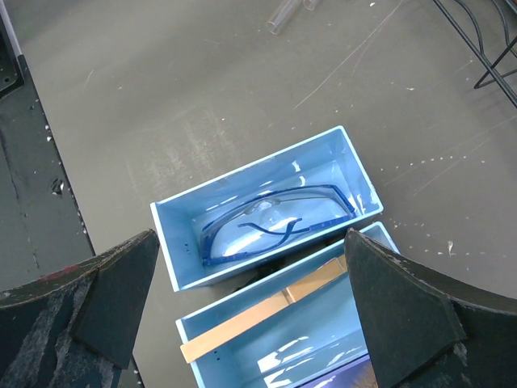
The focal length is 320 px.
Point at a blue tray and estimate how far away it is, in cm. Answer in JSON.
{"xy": [325, 159], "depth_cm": 30.0}
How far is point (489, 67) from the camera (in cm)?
31.0
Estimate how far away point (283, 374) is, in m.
0.276
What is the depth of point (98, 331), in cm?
9.4
